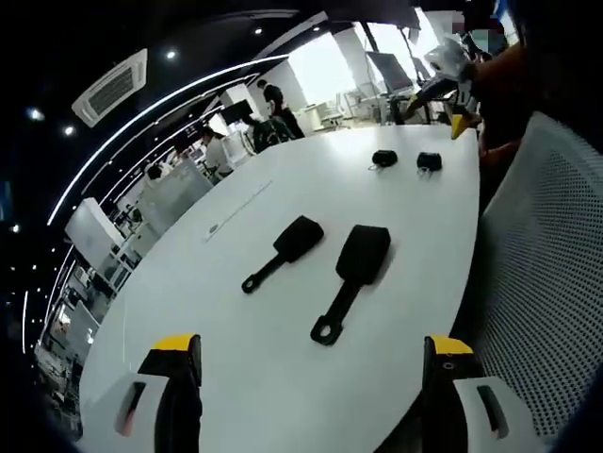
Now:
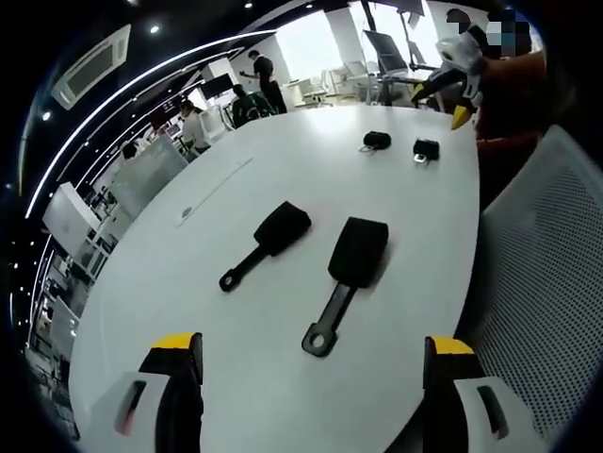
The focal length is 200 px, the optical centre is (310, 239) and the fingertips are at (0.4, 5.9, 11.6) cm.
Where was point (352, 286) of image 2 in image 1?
[358, 283]
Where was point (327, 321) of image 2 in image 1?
[334, 313]
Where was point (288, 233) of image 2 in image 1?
[304, 242]
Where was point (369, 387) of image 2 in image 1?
[371, 374]
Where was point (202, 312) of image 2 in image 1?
[223, 313]
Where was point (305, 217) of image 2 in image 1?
[318, 228]
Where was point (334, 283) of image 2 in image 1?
[342, 281]
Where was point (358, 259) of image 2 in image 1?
[362, 260]
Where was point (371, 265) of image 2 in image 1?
[375, 265]
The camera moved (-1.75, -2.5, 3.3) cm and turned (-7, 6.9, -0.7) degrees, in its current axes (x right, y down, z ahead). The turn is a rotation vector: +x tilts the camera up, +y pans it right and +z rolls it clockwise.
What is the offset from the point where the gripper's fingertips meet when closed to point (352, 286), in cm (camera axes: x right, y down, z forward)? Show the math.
Match in image 1: (358, 283)
Lens distortion: small
With the camera's turn undone = (358, 283) rotated by (7, -6.9, 0.7) degrees = (332, 258)
Shift in y = 258 − 286 = -28 px
Pixels from centre = 258 − 239 = 19 px
Depth = (focal length × move down − pixels from centre × move ahead) / shift = (200 × (-2.5) − 19 × 3.3) / (-28) = (-500 − 62.7) / (-28) = -562.7 / (-28) = 20.1 cm
Right of the camera ≈ 4.4 cm
Down from the camera ≈ 4.9 cm
From the fingertips = (right, down, depth) − fingertips = (4.4, 4.9, 20.1) − (0.4, 5.9, 11.6) = (4.0, -1.0, 8.5) cm
Is that point where the fingertips would close? no
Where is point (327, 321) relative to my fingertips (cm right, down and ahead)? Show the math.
Match in image 1: (334, 313)
Lens distortion: small
With the camera's turn undone = (334, 313) rotated by (7, -6.9, 0.7) degrees = (309, 286)
Shift in y = 286 − 321 = -35 px
Pixels from centre = 286 − 239 = 47 px
Depth = (focal length × move down − pixels from centre × move ahead) / shift = (200 × (-2.5) − 47 × 3.3) / (-35) = (-500 − 155.1) / (-35) = -655.1 / (-35) = 18.7 cm
Right of the camera ≈ 1.6 cm
Down from the camera ≈ 8.1 cm
From the fingertips = (right, down, depth) − fingertips = (1.6, 8.1, 18.7) − (0.4, 5.9, 11.6) = (1.2, 2.2, 7.1) cm
Is that point where the fingertips would close? no
